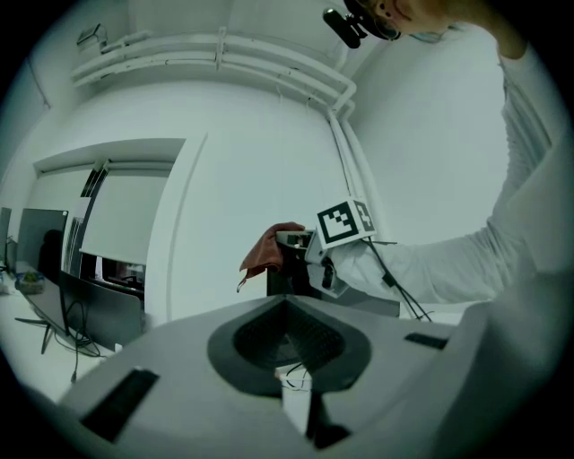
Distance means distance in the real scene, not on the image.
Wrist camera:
(1) Say how far the point at <281, 143> is from the point at <201, 237>. Use a full sentence.
Solution: The segment joining the point at <281, 143> and the point at <201, 237> has a length of 0.753 m.
(2) Report the depth value at the point at <205, 270>. Use a full sentence.
Solution: The point at <205, 270> is at a depth of 0.473 m.
(3) am i right that the point at <201, 237> is further from camera than the point at <297, 174>
Reply YES or NO.
Solution: NO
(4) What's the distance to the point at <256, 196> from the camera position? Use a full sentence.
Solution: In camera coordinates, the point at <256, 196> has a depth of 0.642 m.
(5) Need the camera-distance difference: the point at <281, 143> minus the point at <300, 218>. Use a full sentence.
Solution: The depth gap between the point at <300, 218> and the farther point at <281, 143> is 0.117 m.
